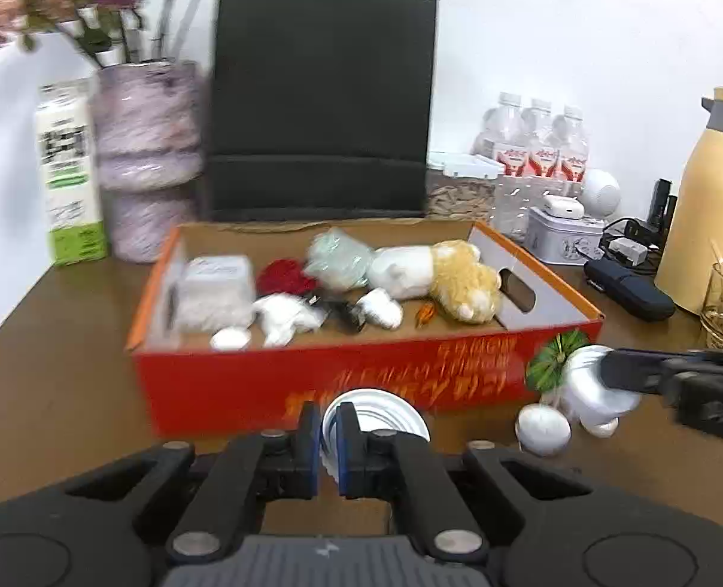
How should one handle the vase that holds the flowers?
It should be held steadily with a firm grip and kept upright so that the flowers do not fall out.

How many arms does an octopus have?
An octopus has eight arms.

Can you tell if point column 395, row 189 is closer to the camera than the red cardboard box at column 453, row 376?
No.

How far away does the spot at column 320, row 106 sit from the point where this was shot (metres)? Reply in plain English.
The spot at column 320, row 106 sits about 0.467 m away.

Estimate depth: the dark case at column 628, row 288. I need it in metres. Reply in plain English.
Close to 0.487 m.

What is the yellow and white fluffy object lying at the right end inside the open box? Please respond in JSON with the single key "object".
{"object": "plush toy"}

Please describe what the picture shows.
A robot gripper faces a brown table bearing an open red box of assorted small items, with a vase of flowers, plastic bottles and other household objects around it.

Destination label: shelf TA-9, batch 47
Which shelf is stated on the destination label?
Shelf TA-9

